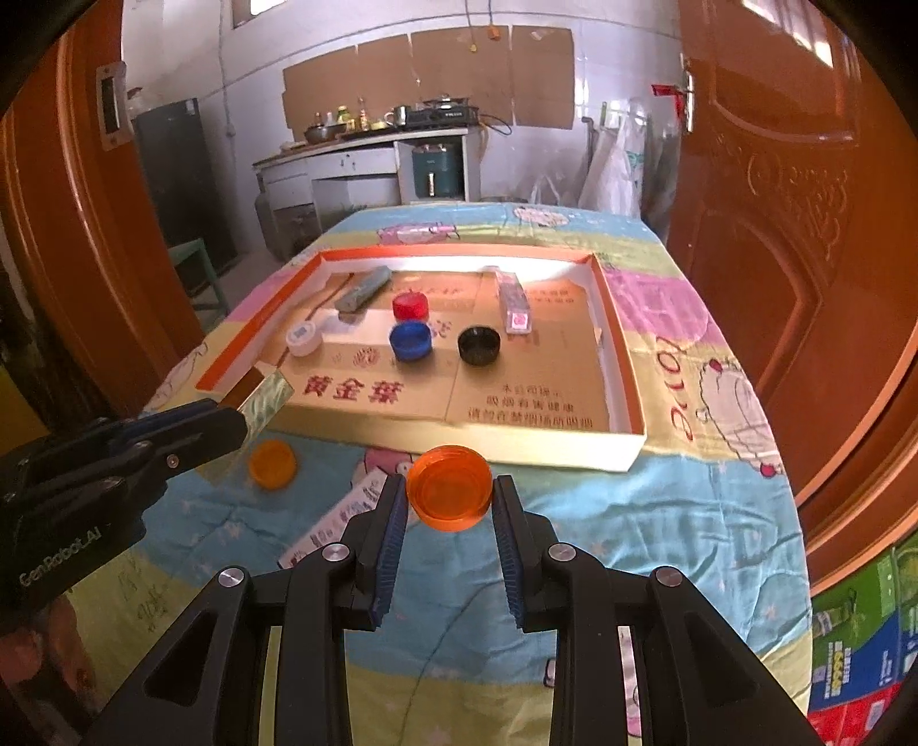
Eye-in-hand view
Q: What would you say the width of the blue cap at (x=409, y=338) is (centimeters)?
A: 3.0 centimeters
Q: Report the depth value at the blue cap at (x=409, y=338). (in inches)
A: 10.0 inches
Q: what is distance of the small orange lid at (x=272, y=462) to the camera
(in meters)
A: 0.194 meters
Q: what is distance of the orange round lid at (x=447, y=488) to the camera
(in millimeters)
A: 120 millimeters
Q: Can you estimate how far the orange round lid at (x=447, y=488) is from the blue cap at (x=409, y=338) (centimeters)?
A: 15.5 centimeters
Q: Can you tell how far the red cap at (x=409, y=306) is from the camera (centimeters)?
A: 28.3 centimeters
